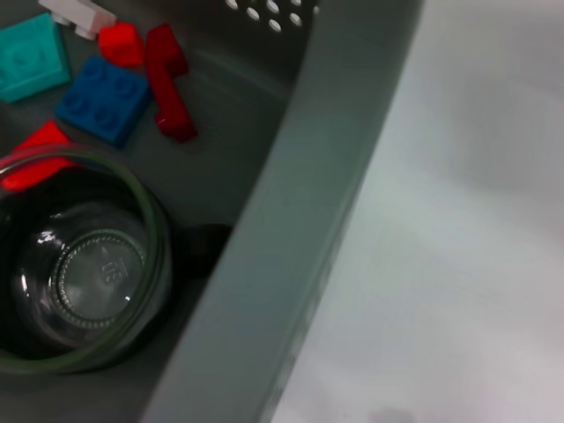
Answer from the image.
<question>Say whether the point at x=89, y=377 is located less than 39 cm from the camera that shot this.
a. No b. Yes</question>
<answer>b. Yes</answer>
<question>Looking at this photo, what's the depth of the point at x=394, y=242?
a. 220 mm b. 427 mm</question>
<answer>a. 220 mm</answer>
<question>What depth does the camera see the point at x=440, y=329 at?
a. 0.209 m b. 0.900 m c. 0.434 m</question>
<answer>a. 0.209 m</answer>
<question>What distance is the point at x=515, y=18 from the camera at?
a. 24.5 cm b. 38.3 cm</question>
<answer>a. 24.5 cm</answer>
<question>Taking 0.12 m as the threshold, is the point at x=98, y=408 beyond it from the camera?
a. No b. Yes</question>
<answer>b. Yes</answer>
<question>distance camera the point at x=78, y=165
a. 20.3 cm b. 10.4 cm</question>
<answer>a. 20.3 cm</answer>
